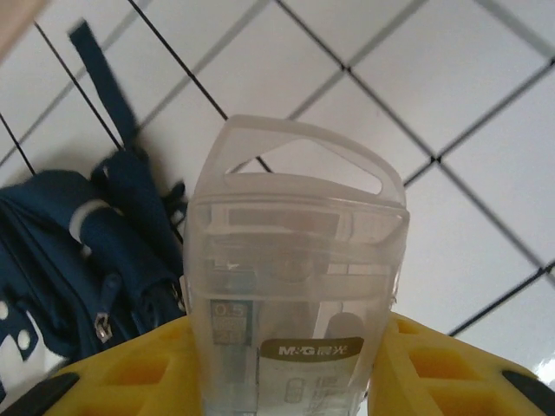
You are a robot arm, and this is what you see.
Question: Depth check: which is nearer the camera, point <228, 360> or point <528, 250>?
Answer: Point <228, 360>

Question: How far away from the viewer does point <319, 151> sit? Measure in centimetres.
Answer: 27.3 cm

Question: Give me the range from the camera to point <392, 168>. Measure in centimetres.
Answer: 25.4 cm

